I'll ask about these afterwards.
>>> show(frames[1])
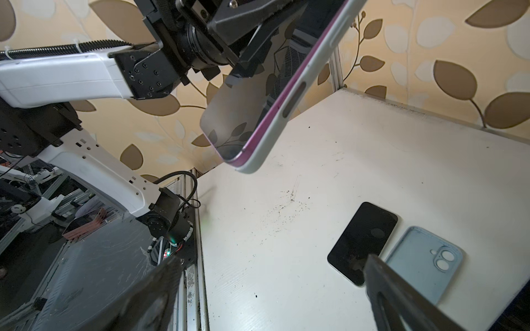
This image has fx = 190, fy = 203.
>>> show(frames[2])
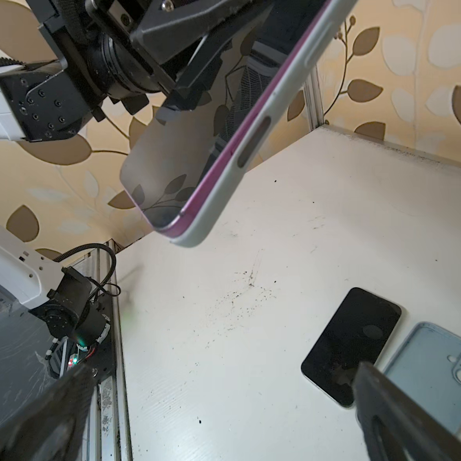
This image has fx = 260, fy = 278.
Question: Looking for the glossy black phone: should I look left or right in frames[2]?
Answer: Right.

